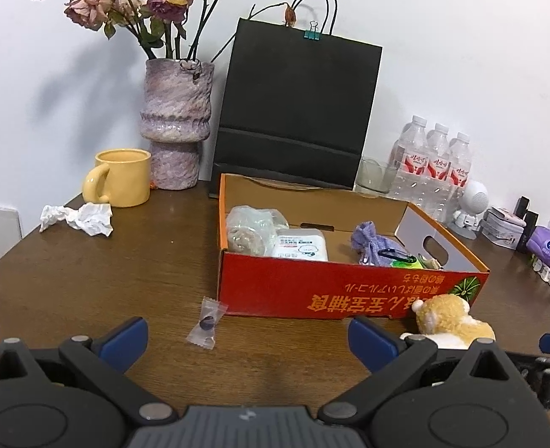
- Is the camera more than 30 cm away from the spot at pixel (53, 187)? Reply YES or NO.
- YES
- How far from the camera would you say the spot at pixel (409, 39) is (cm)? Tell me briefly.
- About 54.8 cm from the camera.
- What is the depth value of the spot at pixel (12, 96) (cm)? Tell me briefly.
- It's about 54.2 cm away.
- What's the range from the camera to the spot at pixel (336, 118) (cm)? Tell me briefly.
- Roughly 51.2 cm.
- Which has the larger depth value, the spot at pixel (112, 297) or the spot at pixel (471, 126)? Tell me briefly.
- The spot at pixel (471, 126) lies farther out.
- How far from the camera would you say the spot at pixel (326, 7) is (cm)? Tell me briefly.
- The spot at pixel (326, 7) sits about 52.4 cm away.
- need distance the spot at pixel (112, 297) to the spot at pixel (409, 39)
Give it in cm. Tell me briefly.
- 70.5 cm or so.
